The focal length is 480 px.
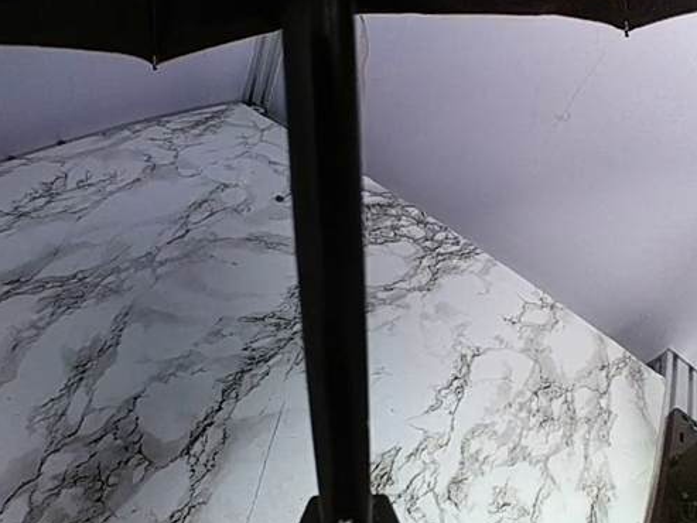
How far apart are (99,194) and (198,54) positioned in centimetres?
28.9

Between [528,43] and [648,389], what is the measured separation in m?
0.417

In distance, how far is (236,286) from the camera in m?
0.395

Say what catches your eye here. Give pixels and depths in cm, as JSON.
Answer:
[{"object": "thin shaft", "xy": [327, 272], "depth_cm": 5.1}]

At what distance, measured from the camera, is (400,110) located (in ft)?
2.058

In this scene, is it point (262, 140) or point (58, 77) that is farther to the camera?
point (262, 140)

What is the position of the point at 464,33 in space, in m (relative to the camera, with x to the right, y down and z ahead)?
(0.144, -0.283, 0.535)

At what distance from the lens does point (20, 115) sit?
44.4cm

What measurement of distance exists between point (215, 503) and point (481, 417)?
0.700 ft

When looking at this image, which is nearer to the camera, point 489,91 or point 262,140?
point 489,91

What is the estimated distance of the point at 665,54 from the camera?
0.406m

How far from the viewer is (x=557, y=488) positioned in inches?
12.52

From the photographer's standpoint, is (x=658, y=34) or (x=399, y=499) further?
(x=658, y=34)

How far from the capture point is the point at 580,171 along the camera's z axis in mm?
518

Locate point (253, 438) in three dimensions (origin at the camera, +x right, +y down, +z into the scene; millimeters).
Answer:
(-61, 115, 291)

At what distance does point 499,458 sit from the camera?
1.080 feet

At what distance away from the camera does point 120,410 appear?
0.274 metres

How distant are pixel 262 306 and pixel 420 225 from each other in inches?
9.65
